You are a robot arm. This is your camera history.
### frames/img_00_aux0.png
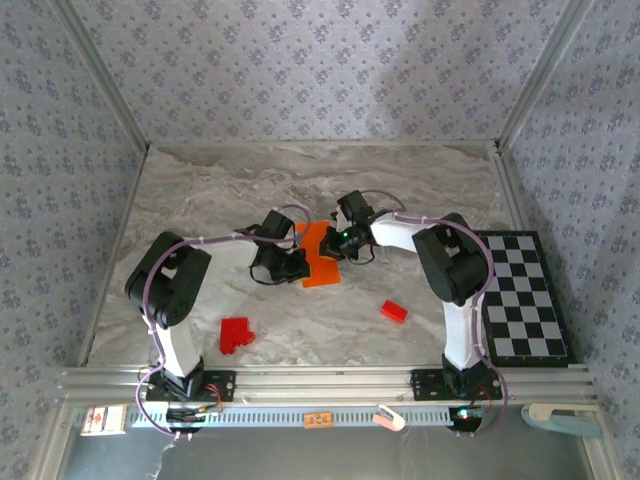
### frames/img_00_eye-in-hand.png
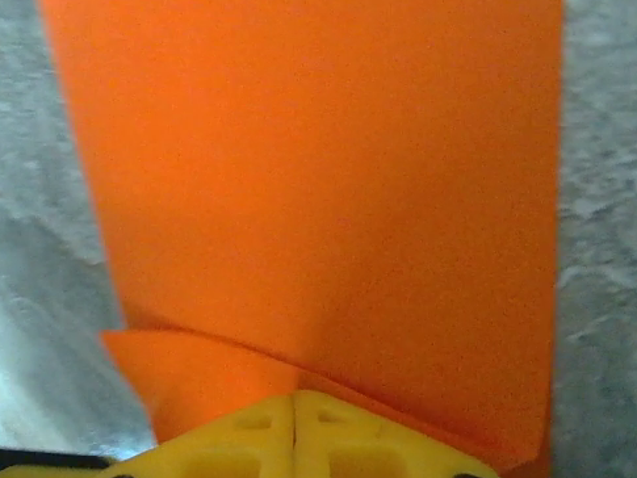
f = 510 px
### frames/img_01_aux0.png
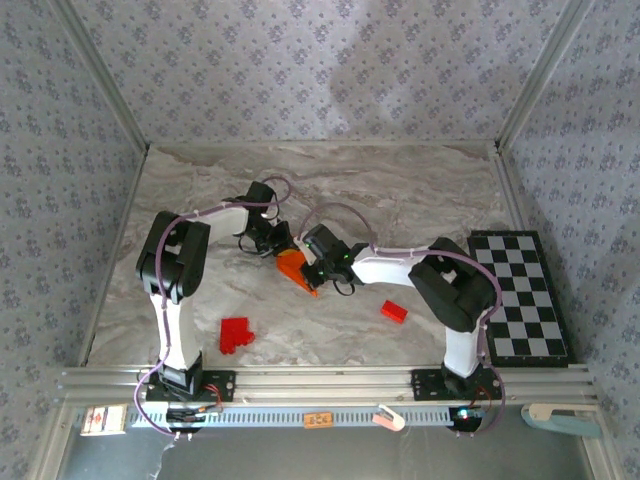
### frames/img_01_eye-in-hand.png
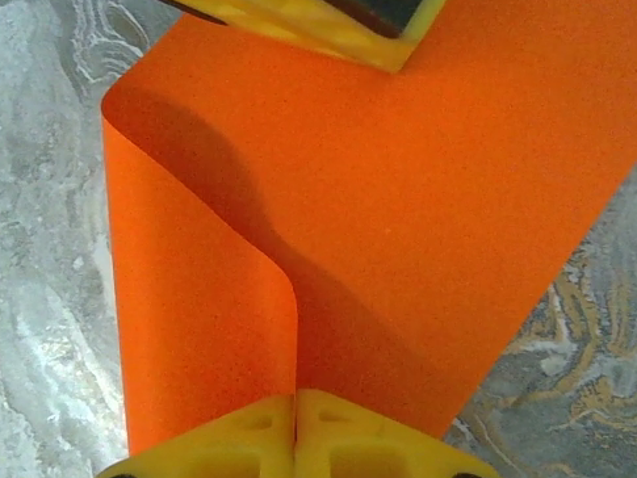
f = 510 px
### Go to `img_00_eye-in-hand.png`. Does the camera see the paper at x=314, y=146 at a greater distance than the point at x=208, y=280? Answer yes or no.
no

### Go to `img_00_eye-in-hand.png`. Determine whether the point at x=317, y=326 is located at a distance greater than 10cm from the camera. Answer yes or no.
no

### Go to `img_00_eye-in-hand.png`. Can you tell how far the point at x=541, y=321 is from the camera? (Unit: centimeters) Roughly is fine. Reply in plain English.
The estimated depth of the point at x=541, y=321 from the camera is 6cm.

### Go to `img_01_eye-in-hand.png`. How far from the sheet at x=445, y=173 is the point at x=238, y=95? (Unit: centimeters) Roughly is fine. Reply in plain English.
As the crow flies, the point at x=238, y=95 to the sheet at x=445, y=173 is 5cm.

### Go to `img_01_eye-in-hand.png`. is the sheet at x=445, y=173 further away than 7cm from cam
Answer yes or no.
yes

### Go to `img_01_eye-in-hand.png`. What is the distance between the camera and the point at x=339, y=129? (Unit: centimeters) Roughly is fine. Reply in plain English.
The point at x=339, y=129 lies at roughly 11cm from the camera.

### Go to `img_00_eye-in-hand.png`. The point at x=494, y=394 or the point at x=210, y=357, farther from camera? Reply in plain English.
Given the point at x=494, y=394 and the point at x=210, y=357, the farther one from the lens is the point at x=210, y=357.

